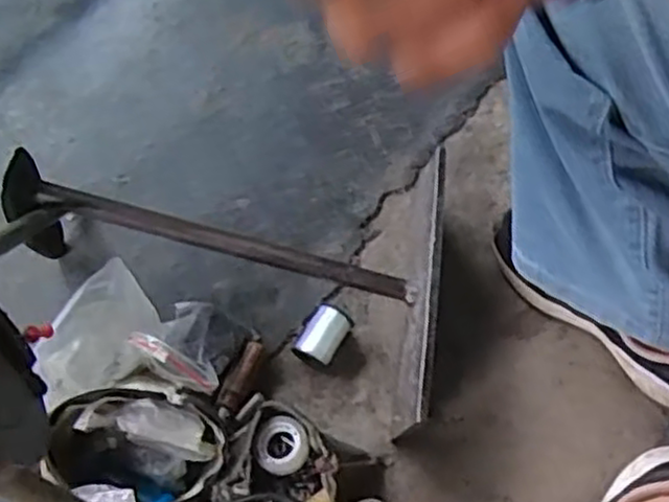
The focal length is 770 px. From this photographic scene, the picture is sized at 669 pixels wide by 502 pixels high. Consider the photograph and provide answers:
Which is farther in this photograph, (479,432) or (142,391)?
(479,432)

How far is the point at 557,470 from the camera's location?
67.4cm

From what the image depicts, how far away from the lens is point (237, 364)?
0.674 meters

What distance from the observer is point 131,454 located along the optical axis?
0.615 m

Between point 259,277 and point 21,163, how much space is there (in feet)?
0.773

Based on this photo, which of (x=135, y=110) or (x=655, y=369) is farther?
(x=135, y=110)

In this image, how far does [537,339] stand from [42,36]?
585 millimetres

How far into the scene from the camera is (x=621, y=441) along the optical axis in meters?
0.690

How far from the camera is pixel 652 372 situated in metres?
0.640

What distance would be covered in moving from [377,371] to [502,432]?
122 mm

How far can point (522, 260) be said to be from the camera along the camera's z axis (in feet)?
2.152

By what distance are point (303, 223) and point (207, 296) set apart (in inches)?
4.67

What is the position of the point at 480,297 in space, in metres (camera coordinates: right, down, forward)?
(0.139, 0.044, 0.728)

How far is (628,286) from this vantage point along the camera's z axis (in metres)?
0.573

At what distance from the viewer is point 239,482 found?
586 mm

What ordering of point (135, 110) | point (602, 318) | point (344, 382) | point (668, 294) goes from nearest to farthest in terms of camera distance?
point (668, 294), point (602, 318), point (344, 382), point (135, 110)

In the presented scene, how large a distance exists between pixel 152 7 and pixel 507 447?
57.3cm

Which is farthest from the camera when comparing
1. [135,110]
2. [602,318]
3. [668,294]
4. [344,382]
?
[135,110]

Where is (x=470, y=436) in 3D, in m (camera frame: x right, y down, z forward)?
(0.120, 0.163, 0.673)

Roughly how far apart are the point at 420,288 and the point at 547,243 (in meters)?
0.115

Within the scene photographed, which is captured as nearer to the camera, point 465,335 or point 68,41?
point 465,335

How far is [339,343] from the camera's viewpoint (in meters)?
0.693

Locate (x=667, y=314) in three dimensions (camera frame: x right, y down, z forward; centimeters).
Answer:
(24.9, 4.7, 57.2)
